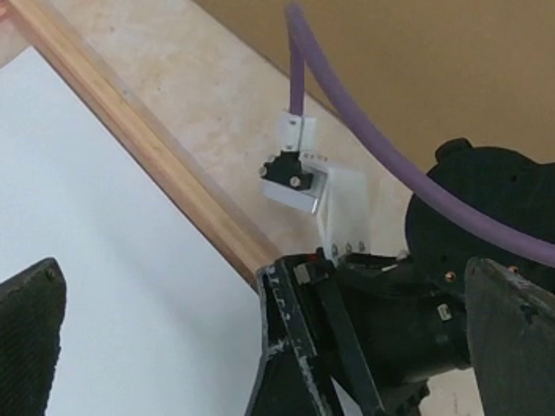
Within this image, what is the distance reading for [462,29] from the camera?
1.674ft

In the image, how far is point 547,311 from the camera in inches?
4.40

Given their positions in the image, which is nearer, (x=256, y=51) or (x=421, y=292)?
(x=421, y=292)

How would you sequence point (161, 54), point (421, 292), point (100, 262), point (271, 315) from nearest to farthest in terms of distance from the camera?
point (421, 292) → point (271, 315) → point (100, 262) → point (161, 54)

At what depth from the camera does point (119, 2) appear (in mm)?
508

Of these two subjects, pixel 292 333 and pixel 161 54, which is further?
pixel 161 54

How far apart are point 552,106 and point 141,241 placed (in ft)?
1.008

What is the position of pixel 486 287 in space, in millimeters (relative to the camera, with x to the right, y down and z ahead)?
(41, 15, 134)

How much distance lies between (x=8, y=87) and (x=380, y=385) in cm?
33.5

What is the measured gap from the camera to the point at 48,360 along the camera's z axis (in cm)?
13.7

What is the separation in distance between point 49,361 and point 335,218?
227 mm

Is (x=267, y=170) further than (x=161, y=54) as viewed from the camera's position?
No

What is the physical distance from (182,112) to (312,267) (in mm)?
200

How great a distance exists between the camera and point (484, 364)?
0.136 m

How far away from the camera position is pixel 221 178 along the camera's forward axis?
1.534 ft

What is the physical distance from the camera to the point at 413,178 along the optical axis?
0.246 meters

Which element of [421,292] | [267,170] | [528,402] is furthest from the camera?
[267,170]

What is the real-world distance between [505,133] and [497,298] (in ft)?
1.254

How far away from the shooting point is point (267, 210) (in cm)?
46.1

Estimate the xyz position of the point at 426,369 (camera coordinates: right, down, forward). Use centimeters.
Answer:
(7.0, 7.6, 32.3)

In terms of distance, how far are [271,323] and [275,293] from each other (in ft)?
0.053

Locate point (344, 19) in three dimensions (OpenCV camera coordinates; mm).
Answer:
(50, -142, 510)

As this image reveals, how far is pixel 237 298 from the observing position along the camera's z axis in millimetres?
441
